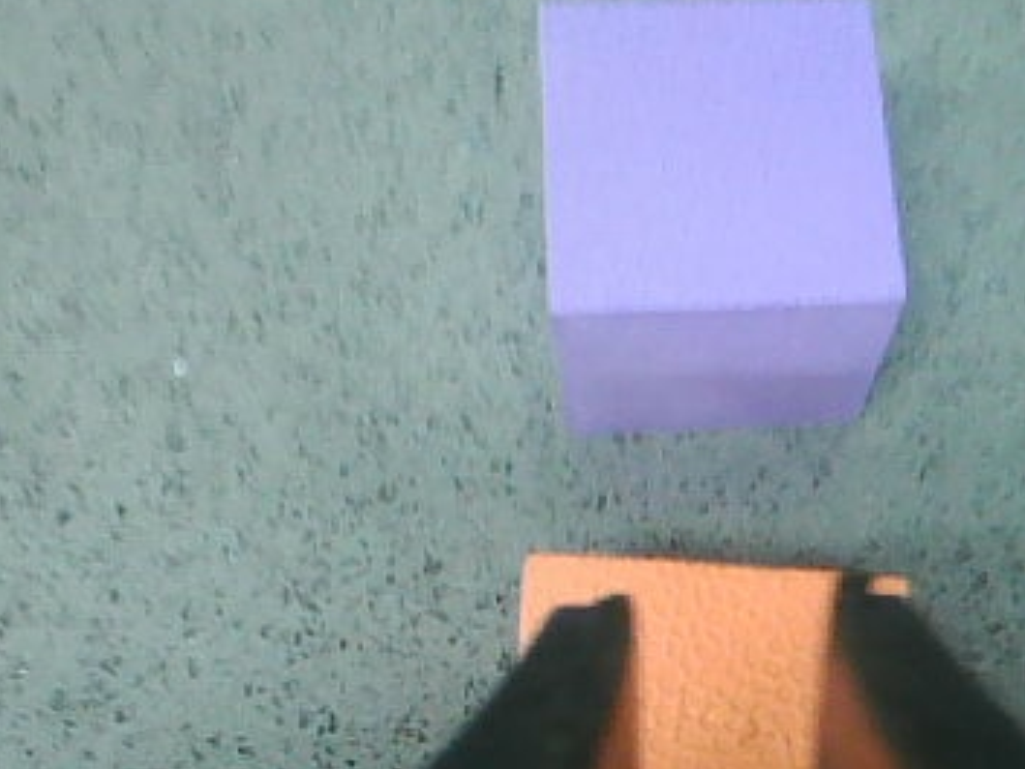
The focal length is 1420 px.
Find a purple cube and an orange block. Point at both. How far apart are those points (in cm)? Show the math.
Purple cube: at (721, 221), depth ≈ 24.1 cm
Orange block: at (730, 636), depth ≈ 21.4 cm
Offset across the image ≈ 6.5 cm
Depth offset = 24.1 − 21.4 = 2.7 cm
Straight-line distance = √(offset across the image² + depth offset²) = √(6.5² + 2.7²) = 7.0 cm
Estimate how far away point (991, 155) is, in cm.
31.9
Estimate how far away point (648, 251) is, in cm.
23.9
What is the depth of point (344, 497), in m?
0.281
